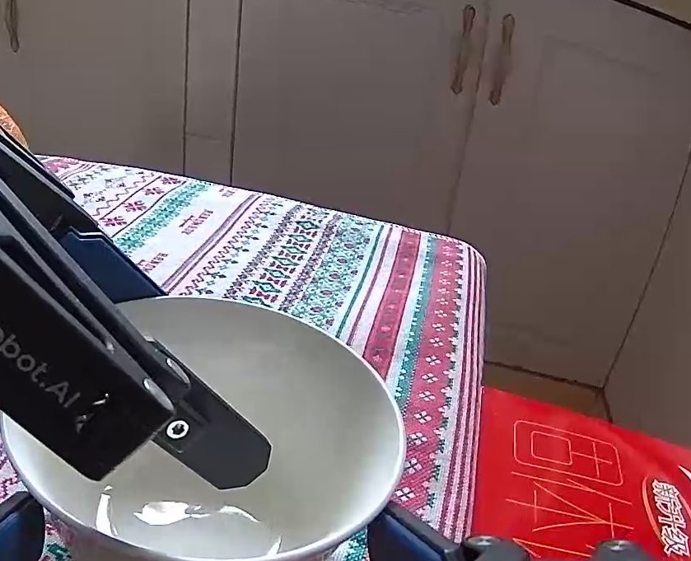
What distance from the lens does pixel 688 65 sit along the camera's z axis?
0.834 m

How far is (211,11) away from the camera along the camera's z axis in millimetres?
916

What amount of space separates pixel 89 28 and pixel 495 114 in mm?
690

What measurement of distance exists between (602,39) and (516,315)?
50.2 centimetres

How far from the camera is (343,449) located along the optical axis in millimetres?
169

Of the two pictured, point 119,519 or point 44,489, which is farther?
point 119,519

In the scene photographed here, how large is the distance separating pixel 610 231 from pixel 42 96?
103.5cm

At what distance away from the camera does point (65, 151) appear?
105.7 cm

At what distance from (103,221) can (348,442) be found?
279 millimetres

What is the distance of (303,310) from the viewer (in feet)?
1.060

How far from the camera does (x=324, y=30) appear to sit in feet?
2.993

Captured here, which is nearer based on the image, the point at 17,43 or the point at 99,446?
the point at 99,446

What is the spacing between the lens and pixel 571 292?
104.2 centimetres

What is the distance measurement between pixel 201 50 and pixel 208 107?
0.328 ft

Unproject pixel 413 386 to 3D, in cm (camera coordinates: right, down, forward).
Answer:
(3.2, 4.7, 27.7)

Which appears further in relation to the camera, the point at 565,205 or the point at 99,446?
the point at 565,205

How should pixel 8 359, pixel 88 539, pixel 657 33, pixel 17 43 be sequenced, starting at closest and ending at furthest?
pixel 8 359, pixel 88 539, pixel 657 33, pixel 17 43

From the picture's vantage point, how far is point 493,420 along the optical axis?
0.921ft

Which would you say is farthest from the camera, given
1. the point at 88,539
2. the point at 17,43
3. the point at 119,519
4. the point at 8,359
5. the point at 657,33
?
the point at 17,43

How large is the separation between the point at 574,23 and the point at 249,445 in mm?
917

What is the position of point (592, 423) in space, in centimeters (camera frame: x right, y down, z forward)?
(13.0, 6.8, 29.3)

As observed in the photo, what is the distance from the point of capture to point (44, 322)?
8.5cm

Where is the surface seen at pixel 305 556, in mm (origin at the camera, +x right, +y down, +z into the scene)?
(-6, 55, 114)
